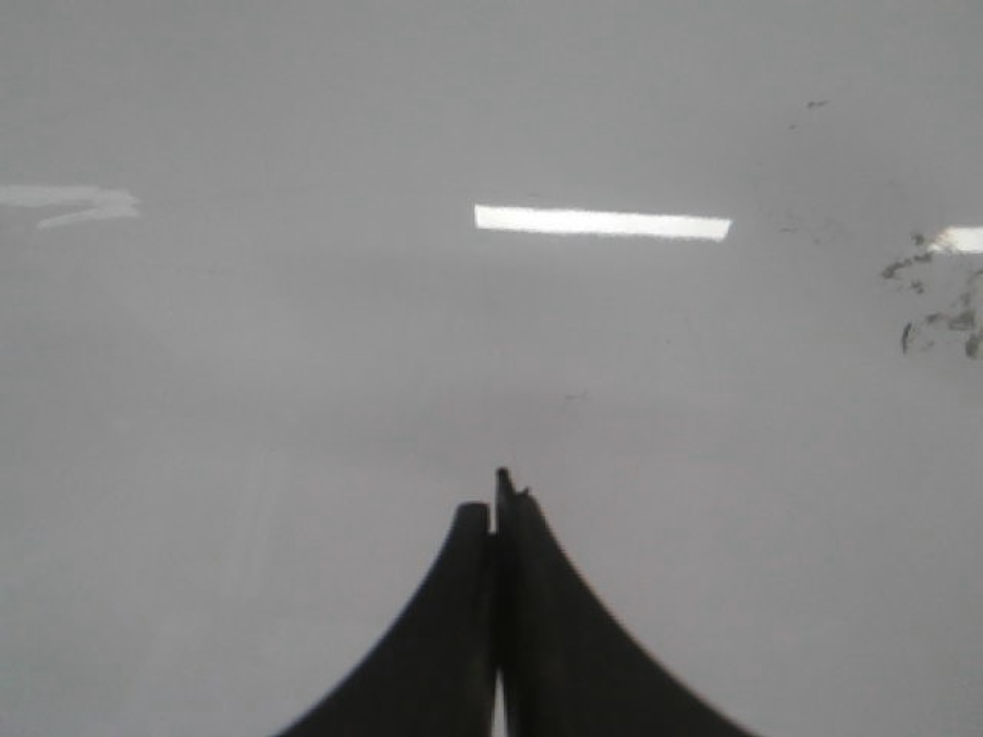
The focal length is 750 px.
Prompt: Give me the side offset to the bare whiteboard seen at [232, 384], measured from the fingertips. Answer in millimetres.
Response: 135 mm left

Prompt: Tell me whether the jaws would still fall short of the bare whiteboard seen at [232, 384] once pushed 140 mm along their axis. True or false?
Response: true

